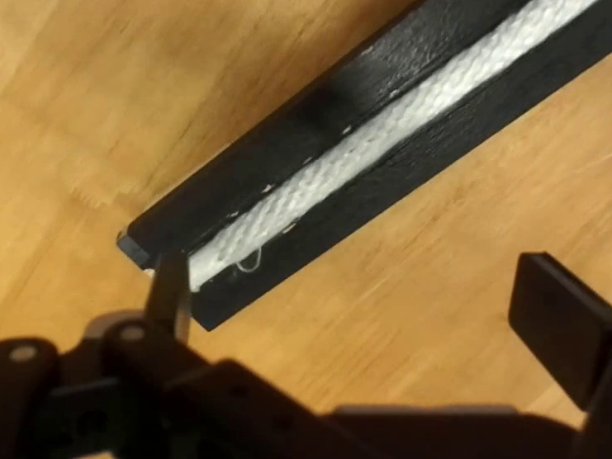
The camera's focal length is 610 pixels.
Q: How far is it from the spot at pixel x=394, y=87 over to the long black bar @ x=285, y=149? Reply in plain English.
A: About 53 millimeters, straight-line.
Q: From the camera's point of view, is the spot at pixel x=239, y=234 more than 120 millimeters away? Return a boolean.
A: true
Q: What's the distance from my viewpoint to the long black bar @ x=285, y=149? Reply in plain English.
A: Roughly 267 millimeters.
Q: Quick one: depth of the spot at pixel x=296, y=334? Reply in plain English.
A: Looks like 381 millimeters.
